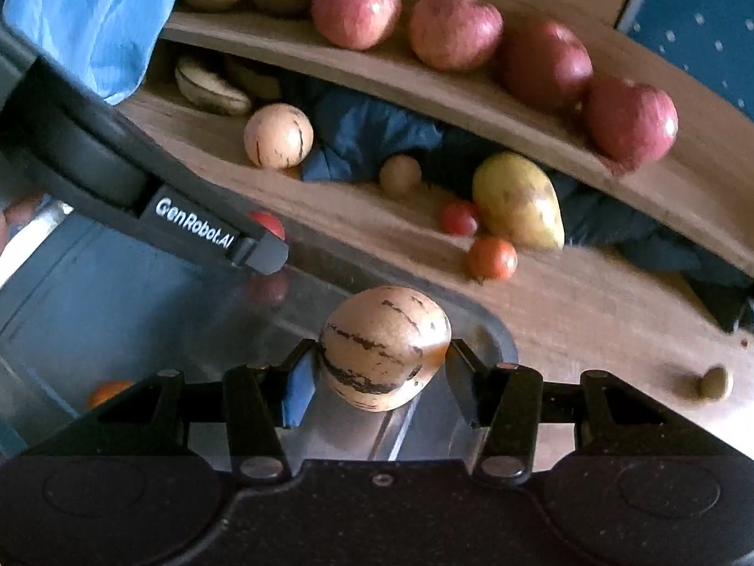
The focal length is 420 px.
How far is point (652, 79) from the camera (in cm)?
25.4
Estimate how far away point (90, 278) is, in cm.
19.6
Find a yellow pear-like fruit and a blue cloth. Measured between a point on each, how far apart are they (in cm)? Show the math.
Yellow pear-like fruit: pixel (514, 194), depth ≈ 23.0 cm
Blue cloth: pixel (95, 6), depth ≈ 21.0 cm
Difference across the image ≈ 32.0 cm
Depth difference = 23.0 - 21.0 = 2.0 cm
Total distance = √(difference across the image² + depth difference²) = √(32.0² + 2.0²) = 32.1 cm
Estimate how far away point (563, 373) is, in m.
0.212
